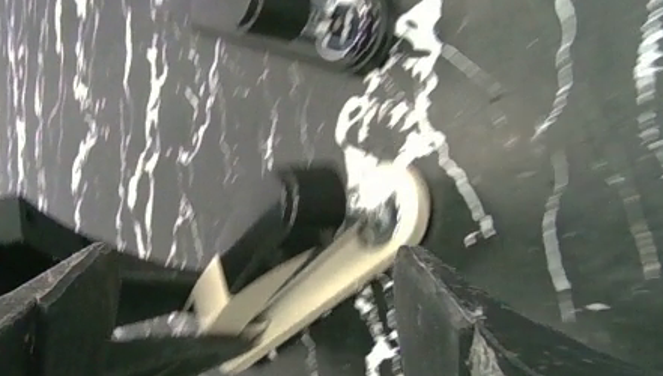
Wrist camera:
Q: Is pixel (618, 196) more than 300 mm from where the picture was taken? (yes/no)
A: no
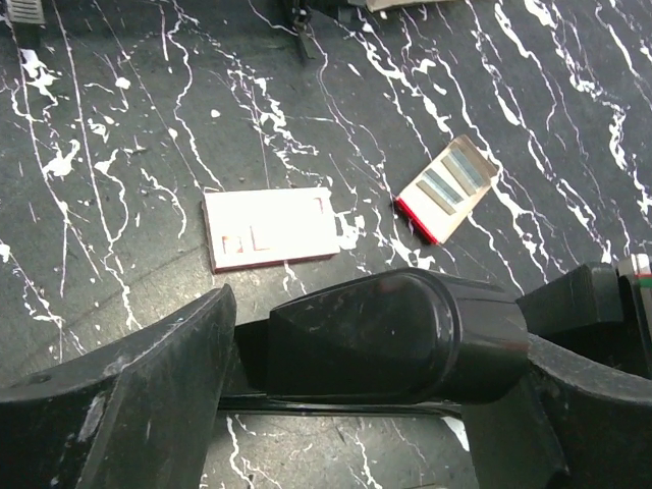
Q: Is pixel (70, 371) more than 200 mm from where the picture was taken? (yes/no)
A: no
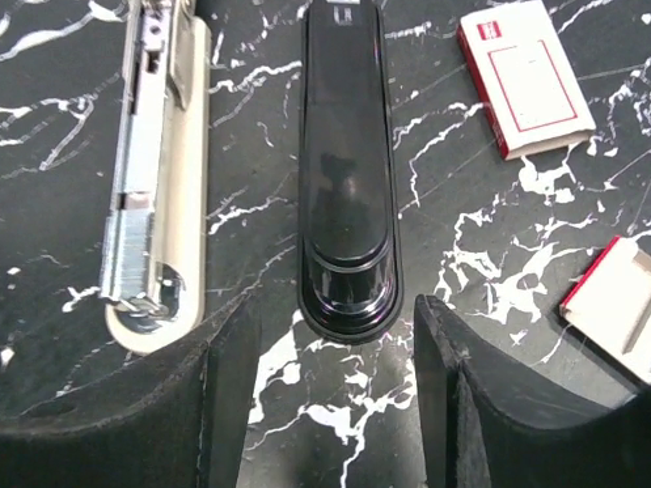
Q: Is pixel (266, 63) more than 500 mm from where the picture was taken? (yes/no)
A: no
